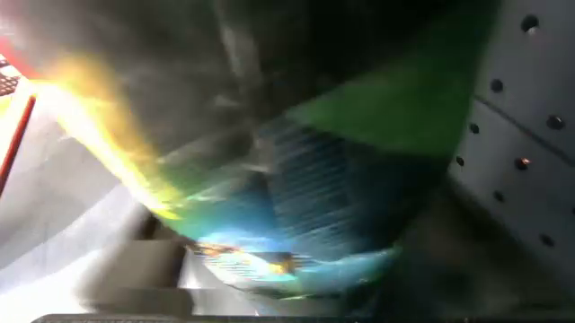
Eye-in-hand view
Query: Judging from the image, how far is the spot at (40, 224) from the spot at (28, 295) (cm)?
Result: Looks like 5.2 cm.
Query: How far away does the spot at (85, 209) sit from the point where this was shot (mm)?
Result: The spot at (85, 209) sits about 217 mm away.
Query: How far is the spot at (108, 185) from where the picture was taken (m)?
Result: Depth: 0.230 m.
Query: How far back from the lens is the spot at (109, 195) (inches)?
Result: Somewhere near 8.8 in.
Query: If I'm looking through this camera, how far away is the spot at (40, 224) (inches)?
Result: It's about 8.4 in away.
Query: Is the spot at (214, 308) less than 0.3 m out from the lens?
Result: yes
